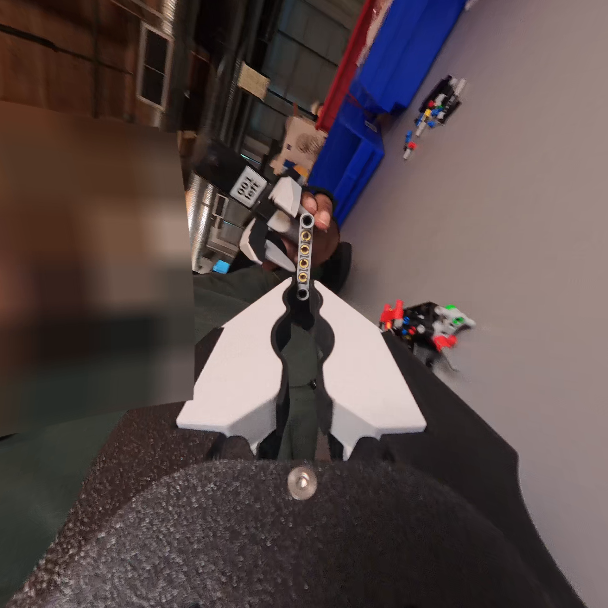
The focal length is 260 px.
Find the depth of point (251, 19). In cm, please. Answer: 464.0 centimetres.
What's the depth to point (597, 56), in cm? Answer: 14.5 centimetres.
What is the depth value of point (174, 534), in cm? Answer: 4.3 centimetres.
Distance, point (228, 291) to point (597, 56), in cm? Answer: 48.4 centimetres.
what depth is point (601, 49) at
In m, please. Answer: 0.144 metres.
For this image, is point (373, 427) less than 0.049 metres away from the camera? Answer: No.
